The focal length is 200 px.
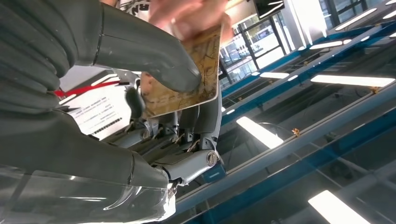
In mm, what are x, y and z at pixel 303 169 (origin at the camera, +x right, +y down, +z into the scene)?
(1148, 598, 2163)

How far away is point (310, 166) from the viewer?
2.150 metres

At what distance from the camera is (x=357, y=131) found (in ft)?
6.614

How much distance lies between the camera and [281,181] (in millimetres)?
2210

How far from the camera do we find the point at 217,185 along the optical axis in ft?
7.864

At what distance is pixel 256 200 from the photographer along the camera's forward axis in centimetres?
227.6

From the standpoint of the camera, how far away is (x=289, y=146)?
2339 mm

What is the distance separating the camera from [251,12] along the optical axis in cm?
284.5

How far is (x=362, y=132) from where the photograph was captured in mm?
2014

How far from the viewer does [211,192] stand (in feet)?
7.886
